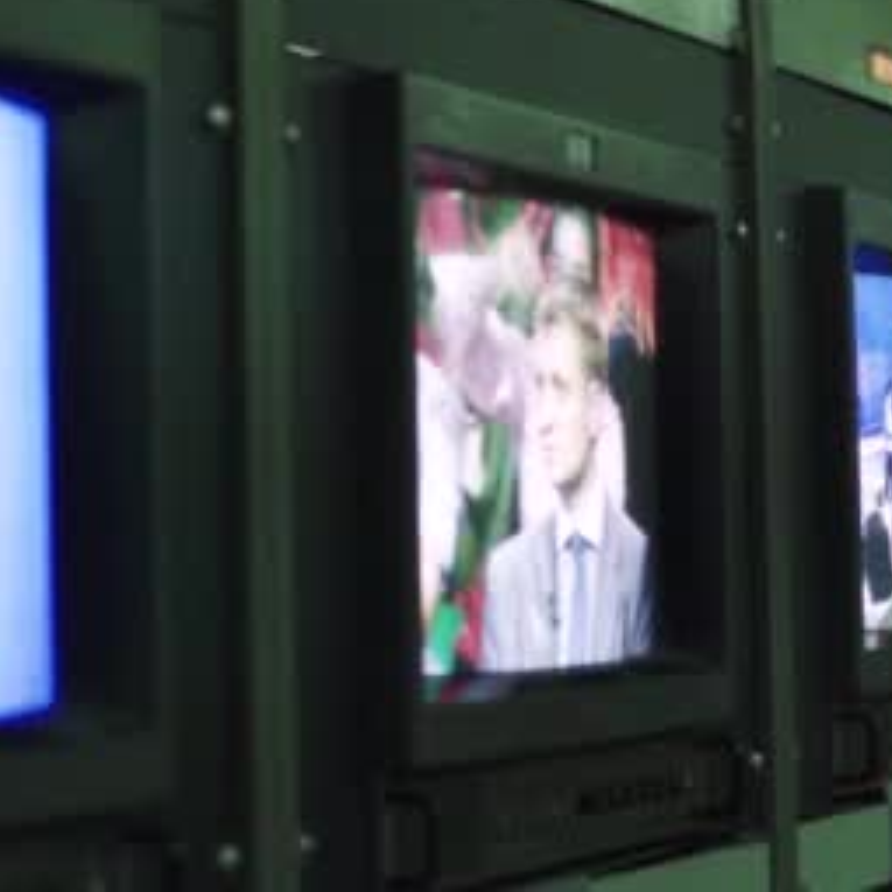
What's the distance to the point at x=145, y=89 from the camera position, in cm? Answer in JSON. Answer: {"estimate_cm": 96.2}
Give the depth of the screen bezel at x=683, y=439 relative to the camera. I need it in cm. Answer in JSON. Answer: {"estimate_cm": 120.4}
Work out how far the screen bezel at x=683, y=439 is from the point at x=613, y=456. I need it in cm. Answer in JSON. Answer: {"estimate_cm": 5.1}
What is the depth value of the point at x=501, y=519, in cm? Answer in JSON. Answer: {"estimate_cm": 108.9}
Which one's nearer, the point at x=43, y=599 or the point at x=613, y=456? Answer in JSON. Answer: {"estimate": "point at x=43, y=599"}
